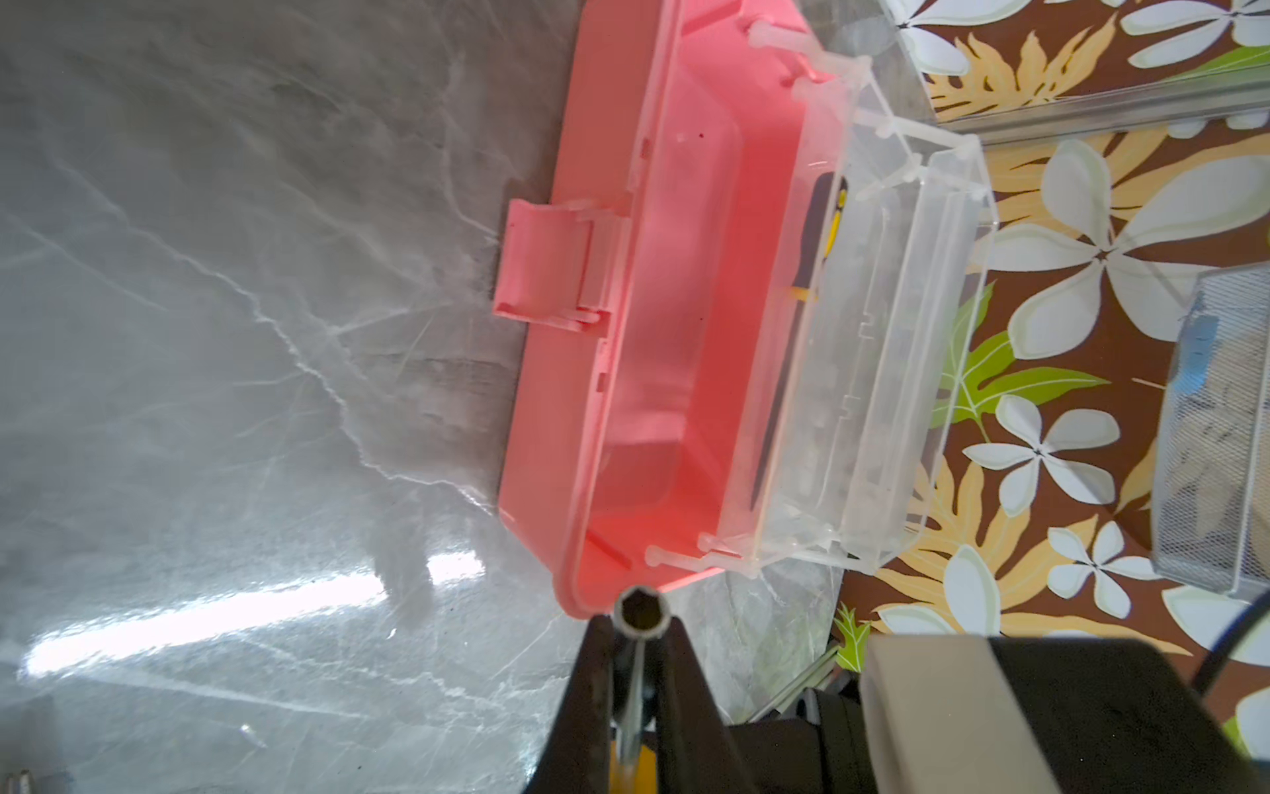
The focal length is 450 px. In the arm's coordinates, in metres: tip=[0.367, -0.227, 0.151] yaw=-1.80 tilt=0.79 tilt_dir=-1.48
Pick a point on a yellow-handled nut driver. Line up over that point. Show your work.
Yellow-handled nut driver: at (637, 613)
Going straight down, the gripper lands at: (400, 460)
Offset right in the image ≈ 0.000 m
Offset up in the image ≈ 0.010 m (measured in the arm's xy plane; from this camera angle, the point appears below the landing spot)
Image right, in the arm's axes = (cos(yaw), sin(yaw)) = (cos(-1.80), sin(-1.80)) = (-0.227, -0.974)
Image up, in the arm's axes = (-sin(yaw), cos(yaw)) = (0.974, -0.227)
Move = offset right × image right + offset up × image up = 0.000 × (-0.227, -0.974) + 0.010 × (0.974, -0.227) = (0.010, -0.002) m
New position = tip + move = (0.367, -0.227) + (0.010, -0.002) = (0.377, -0.229) m
Length of the move = √(0.010² + (-0.002)²) = 0.010 m
Already lined up (within 0.02 m)? 0.010 < 0.02, so yes
